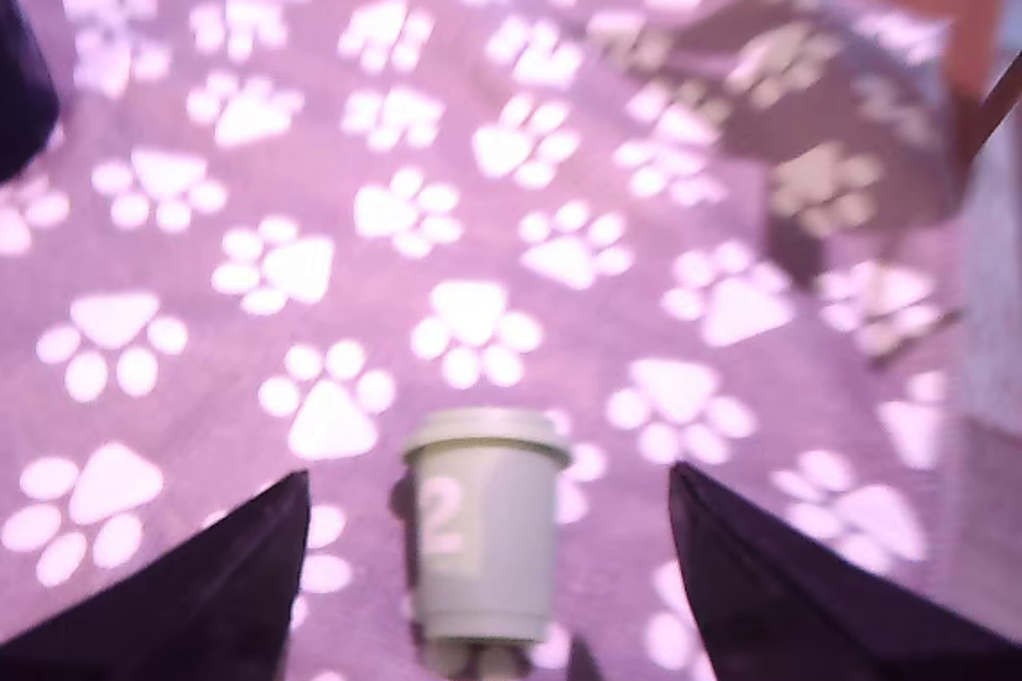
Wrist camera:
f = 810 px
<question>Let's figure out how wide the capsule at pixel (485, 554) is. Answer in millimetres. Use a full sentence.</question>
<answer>For the capsule at pixel (485, 554), the width is 24 millimetres.</answer>
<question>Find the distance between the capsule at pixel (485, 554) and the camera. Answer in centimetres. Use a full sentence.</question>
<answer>Relative to the camera, the capsule at pixel (485, 554) sits at a depth of 13.3 centimetres.</answer>
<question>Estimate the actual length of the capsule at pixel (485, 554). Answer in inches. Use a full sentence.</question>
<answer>End to end, the capsule at pixel (485, 554) spans about 1.5 inches.</answer>
